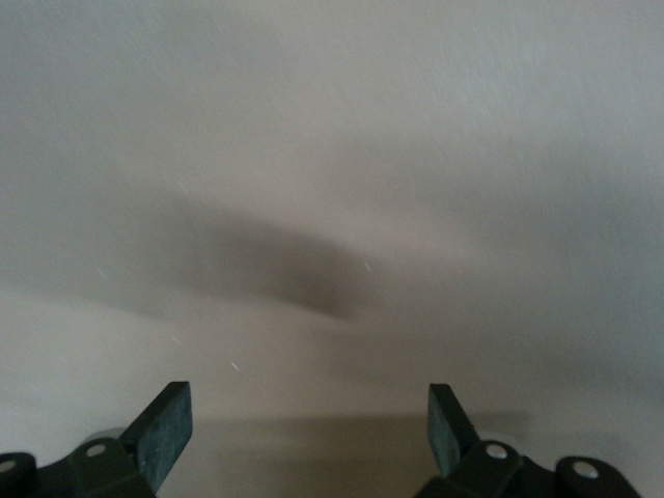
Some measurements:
- Less than 20 in from the camera: is that where point [120, 349] is? Write 1 for yes and 0 for no.
- 1
- Judging by depth only, is point [563, 424] nearer to the viewer than point [497, 250]? Write 1 for yes and 0 for no.
- 0
- How far away does point [256, 166] sit from the point where this was shot, in inches?
- The camera is 7.2 in from point [256, 166].
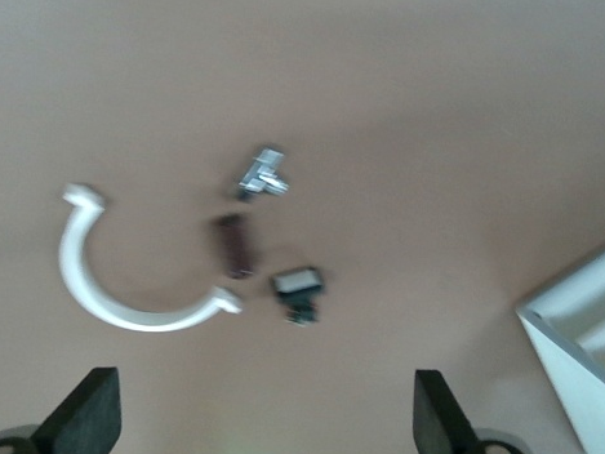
- Less than 9 in from the camera: is that where point [130, 366] is? Write 1 for yes and 0 for no.
- 0
- Judging by depth only, is point [198, 236] nearer to the viewer than point [521, 234]? Write 1 for yes and 0 for no.
- 1
- How far away does point [479, 427] sit from the point where this was shot, in inches?
- The camera is 27.6 in from point [479, 427].
